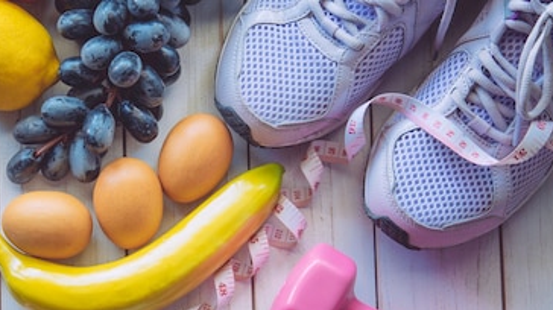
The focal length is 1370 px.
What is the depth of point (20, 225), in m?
0.846
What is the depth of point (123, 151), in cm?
88.1
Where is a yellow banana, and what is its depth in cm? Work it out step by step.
Pixel: (146, 263)
Edges: (22, 303), (277, 199)
Apparent span = √((277 - 22)² + (303 - 199)²) = 275 px
Real span ≈ 17.1 cm
Distance = focal length × real span / apparent span = 1370 × 17.1 / 275 = 85.2 cm
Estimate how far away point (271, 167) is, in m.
0.864
